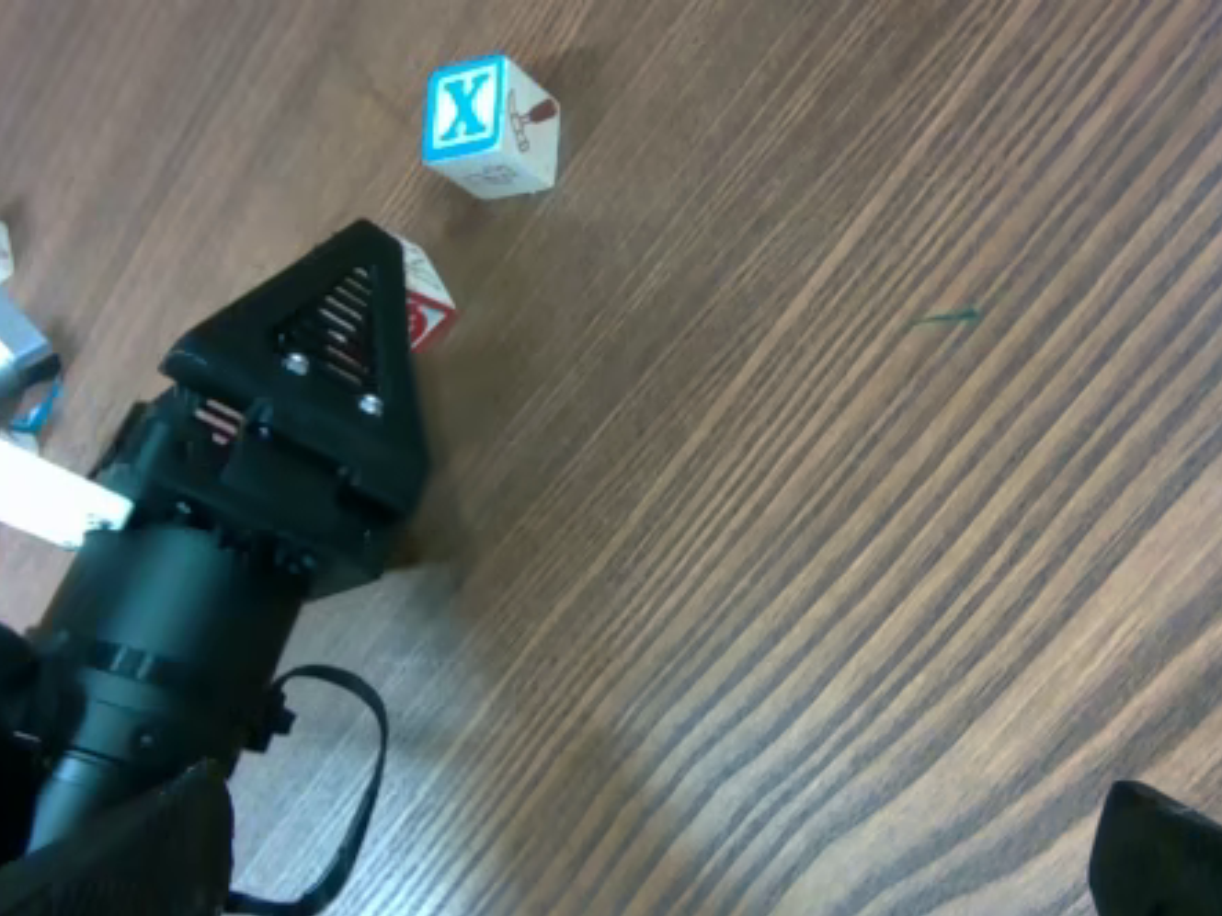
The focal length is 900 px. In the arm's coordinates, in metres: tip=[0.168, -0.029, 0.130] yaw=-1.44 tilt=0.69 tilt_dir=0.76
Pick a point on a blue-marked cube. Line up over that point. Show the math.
Blue-marked cube: pixel (489, 108)
Spot straight below the gripper: (914, 695)
Offset right in the picture ≈ -0.111 m
Offset up in the picture ≈ 0.165 m
Picture right, in the arm's axes = (cos(yaw), sin(yaw)) = (cos(-1.44), sin(-1.44)) = (0.130, -0.991)
Picture up, in the arm's axes = (-sin(yaw), cos(yaw)) = (0.991, 0.130)
Move = offset right × picture right + offset up × picture up = -0.111 × (0.130, -0.991) + 0.165 × (0.991, 0.130) = (0.149, 0.131) m
Goal = tip + move = (0.168, -0.029) + (0.149, 0.131) = (0.317, 0.102) m
Distance to move = √(0.149² + 0.131²) = 0.198 m
Lined up already (within 0.02 m)? 0.198 ≥ 0.02, so no
